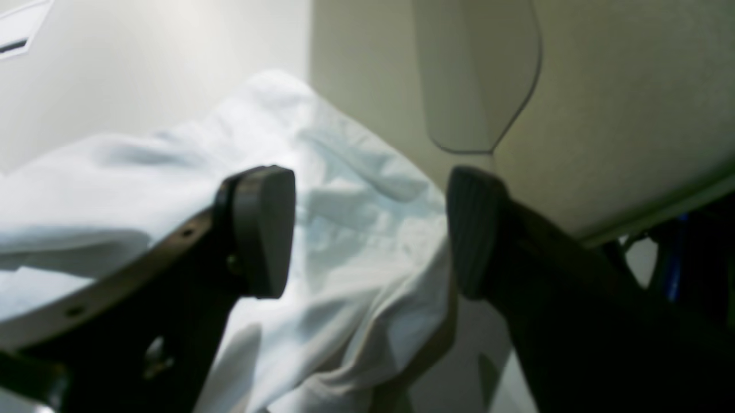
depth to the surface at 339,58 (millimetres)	298
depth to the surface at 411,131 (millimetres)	271
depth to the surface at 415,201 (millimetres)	228
